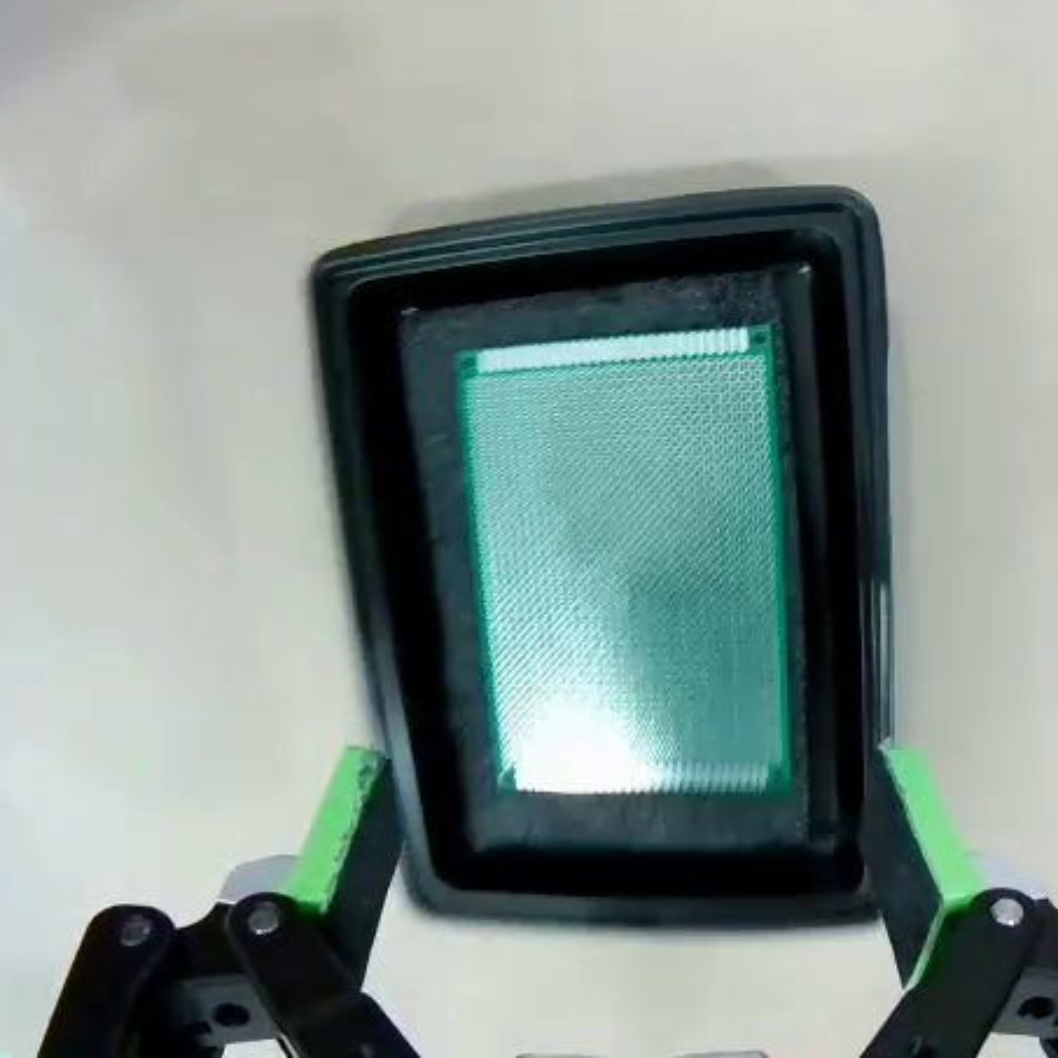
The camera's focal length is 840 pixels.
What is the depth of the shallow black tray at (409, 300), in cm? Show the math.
Actual size ≈ 13.4 cm
Opposite edges: (353, 593), (888, 546)
Size in pixels = √((888 - 353)² + (593 - 546)²) = 537 px
Depth = focal length · actual size / size in pixels = 840 · 13.4 / 537 = 21.0 cm
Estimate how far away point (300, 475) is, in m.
0.24
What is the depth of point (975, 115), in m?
0.19
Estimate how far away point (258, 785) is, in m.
0.26
